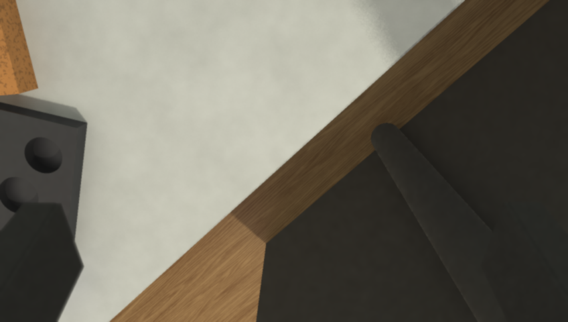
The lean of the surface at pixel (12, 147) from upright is 90°.
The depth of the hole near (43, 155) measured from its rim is 0.015m.
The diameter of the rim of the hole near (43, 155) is 0.035m.
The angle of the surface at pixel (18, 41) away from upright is 0°.
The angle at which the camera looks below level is 72°.
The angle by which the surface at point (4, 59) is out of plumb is 90°.
